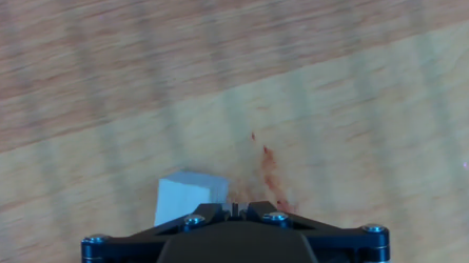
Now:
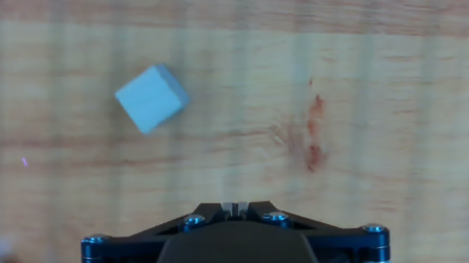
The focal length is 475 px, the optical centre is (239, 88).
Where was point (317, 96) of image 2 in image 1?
[264, 148]
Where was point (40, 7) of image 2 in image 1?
out of view
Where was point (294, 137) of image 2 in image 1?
[256, 197]
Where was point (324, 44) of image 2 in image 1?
[253, 94]
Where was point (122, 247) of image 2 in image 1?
on the gripper
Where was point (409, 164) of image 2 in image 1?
[381, 187]
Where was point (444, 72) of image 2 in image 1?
[382, 83]
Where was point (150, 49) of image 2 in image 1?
[80, 156]
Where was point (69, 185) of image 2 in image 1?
out of view
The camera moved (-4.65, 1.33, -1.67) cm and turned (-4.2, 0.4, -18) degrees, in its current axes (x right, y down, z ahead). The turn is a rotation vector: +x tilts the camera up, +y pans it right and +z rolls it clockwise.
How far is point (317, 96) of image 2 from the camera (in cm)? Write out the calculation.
Same point in image 1: (264, 148)
Lens distortion: small
Without the rotation = (264, 148) rotated by (4.2, -0.4, 18) degrees = (246, 118)
Parallax in x = 246 - 317 = -71 px
Pixels from centre = 246 - 239 = 7 px
Depth = (focal length * move right - pixels from centre * move ahead) / parallax = (475 * (-4.65) - 7 * (-1.67)) / (-71) = (-2208.75 - (-11.69)) / (-71) = -2197.06 / (-71) = 30.9 cm
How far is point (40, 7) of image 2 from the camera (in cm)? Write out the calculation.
Same point in image 1: out of view, so can't triangulate
Depth by eye: about 31.2 cm
